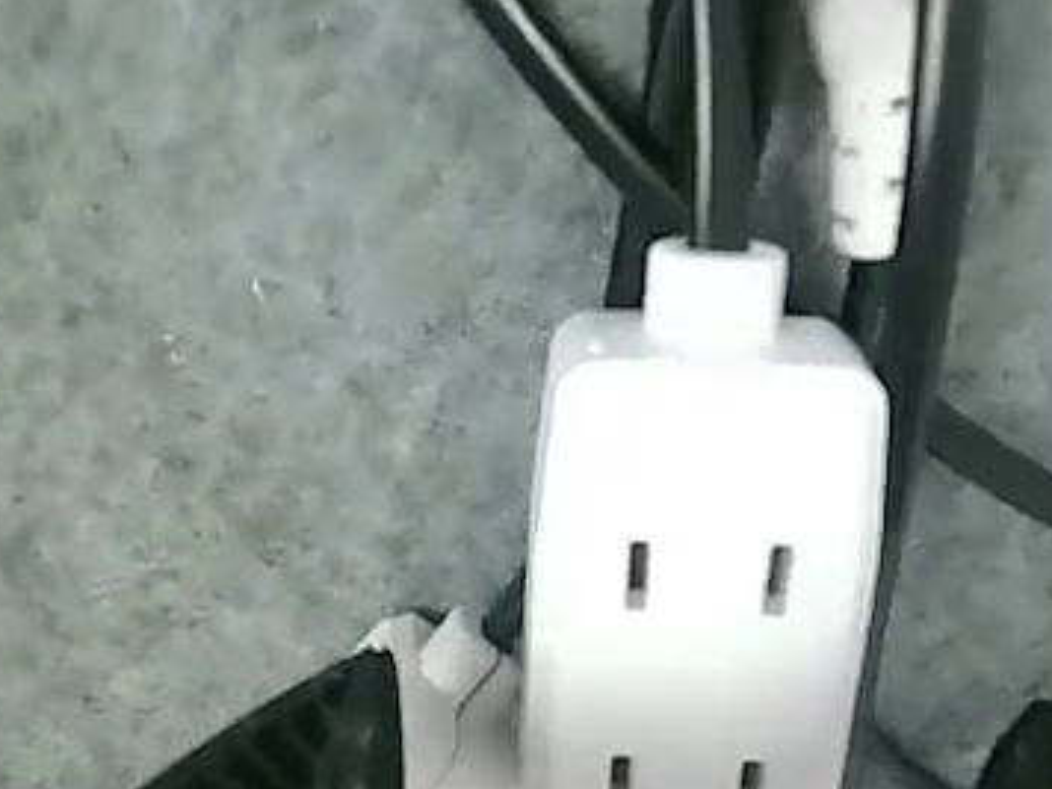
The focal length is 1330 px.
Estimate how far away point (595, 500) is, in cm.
11.4
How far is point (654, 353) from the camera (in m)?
0.114
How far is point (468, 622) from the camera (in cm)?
15.3
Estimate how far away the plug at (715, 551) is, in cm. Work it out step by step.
True size ≈ 3.0 cm
Endpoints: (530, 538), (875, 563)
Size in the image = √((875 − 530)² + (563 − 538)²) = 346 px
Distance = focal length × true size ÷ size in the image = 1330 × 3.0 ÷ 346 = 11.5 cm
